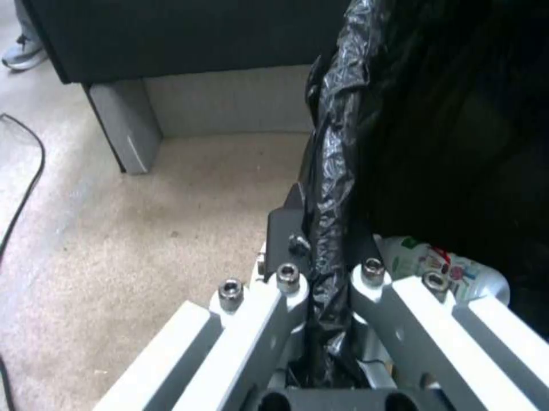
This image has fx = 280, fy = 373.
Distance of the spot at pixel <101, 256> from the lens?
53.7 cm
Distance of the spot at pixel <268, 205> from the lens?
56.5 cm
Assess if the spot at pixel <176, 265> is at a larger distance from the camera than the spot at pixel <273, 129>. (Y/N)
N
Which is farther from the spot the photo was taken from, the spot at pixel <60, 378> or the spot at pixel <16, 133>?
the spot at pixel <16, 133>
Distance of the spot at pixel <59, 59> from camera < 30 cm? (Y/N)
N
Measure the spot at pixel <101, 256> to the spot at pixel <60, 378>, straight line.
17.4 cm
